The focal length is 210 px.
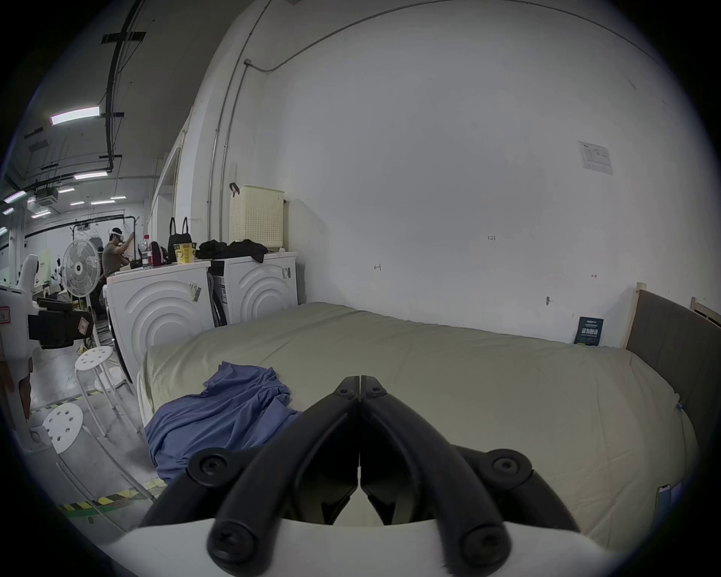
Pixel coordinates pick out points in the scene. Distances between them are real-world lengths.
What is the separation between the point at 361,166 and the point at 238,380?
1.315 m

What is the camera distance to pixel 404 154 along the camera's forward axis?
3.504 ft

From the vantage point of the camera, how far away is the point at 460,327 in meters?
1.072

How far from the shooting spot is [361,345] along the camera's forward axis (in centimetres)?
82.5

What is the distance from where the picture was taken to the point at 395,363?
686 mm

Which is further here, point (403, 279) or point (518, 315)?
point (403, 279)

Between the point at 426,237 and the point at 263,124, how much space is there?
214.4 centimetres

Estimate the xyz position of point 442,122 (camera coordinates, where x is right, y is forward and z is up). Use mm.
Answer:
(458, 907, 935)

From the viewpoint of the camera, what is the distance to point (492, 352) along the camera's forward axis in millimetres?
713

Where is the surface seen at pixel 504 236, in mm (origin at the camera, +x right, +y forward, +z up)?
(709, 882, 256)

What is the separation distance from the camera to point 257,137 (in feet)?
5.784

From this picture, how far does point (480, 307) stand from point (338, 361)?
776mm

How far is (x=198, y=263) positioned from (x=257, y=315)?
0.493m

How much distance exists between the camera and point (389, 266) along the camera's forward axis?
124.8 cm

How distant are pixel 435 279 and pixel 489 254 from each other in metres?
0.321

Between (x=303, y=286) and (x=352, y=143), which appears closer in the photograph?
(x=352, y=143)

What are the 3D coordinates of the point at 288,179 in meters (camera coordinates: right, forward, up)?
(-0.605, 1.584, 0.917)

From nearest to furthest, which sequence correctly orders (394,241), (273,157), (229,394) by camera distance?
(229,394) → (394,241) → (273,157)

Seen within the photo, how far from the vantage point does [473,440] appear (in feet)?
1.119

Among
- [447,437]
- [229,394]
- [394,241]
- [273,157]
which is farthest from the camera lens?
[273,157]

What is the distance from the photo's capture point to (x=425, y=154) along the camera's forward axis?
100.8 centimetres

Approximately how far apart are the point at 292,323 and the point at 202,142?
6.284 ft

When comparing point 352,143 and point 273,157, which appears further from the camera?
point 273,157
